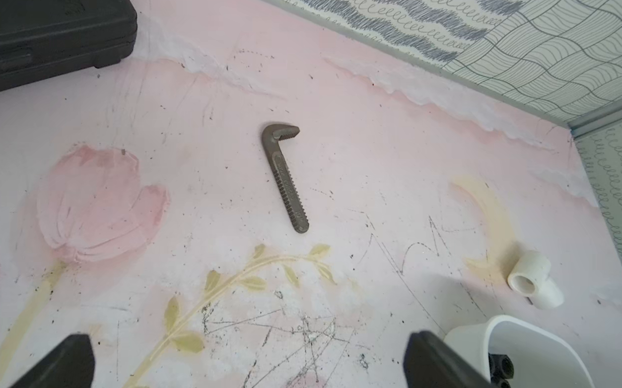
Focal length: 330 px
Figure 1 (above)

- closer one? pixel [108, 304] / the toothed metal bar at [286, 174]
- It looks like pixel [108, 304] is nearer.
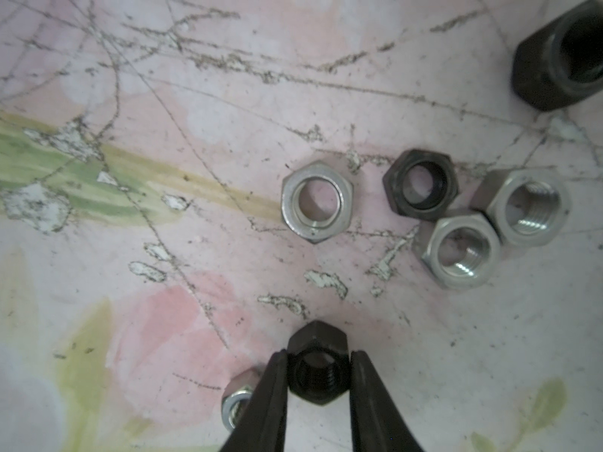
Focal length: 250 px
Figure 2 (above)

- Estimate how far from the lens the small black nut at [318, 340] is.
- 8.9 centimetres from the camera.
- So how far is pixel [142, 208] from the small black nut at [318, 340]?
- Straight line: 8.1 centimetres.
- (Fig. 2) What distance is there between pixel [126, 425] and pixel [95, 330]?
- Estimated: 4.4 centimetres.
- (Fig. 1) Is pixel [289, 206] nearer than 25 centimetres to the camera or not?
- no
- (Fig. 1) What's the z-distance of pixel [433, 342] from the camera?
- It's about 9.9 centimetres away.
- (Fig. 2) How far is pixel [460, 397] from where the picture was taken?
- 10.1 centimetres, roughly.
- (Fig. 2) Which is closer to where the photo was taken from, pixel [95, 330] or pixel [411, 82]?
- Pixel [411, 82] is closest.
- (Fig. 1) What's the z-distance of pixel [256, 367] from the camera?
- Roughly 33.8 centimetres from the viewpoint.
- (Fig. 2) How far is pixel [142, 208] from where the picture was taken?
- It's about 10.1 centimetres away.
